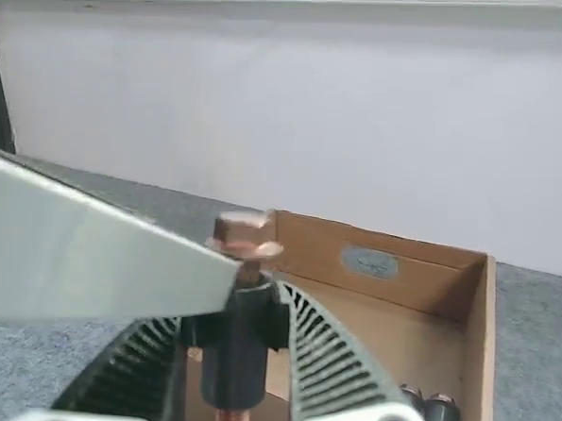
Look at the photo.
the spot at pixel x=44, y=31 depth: 24.6 in
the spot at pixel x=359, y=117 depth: 18.7 in
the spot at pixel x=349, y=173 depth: 19.8 in
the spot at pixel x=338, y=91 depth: 18.6 in
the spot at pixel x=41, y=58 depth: 25.5 in
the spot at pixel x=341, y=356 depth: 3.7 in
